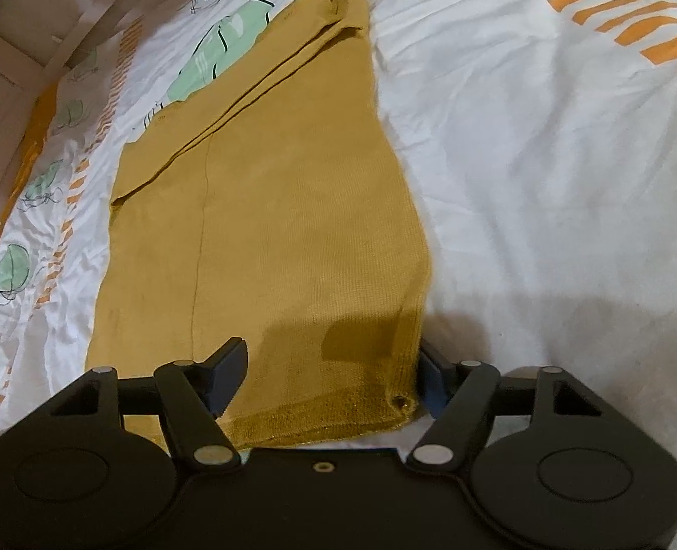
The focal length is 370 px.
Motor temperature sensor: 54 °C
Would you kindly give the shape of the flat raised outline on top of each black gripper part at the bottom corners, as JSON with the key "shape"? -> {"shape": "oval"}
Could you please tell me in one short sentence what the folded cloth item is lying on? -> It is lying on a white patterned bed sheet or cover.
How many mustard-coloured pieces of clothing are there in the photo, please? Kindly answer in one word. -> One
need distance the surface at (59, 0) to the bedcover at (546, 158)
Measure in centimetres. Say it as you would aloud. -> One hundred fifty-one centimetres
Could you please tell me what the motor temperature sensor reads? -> 54 °C
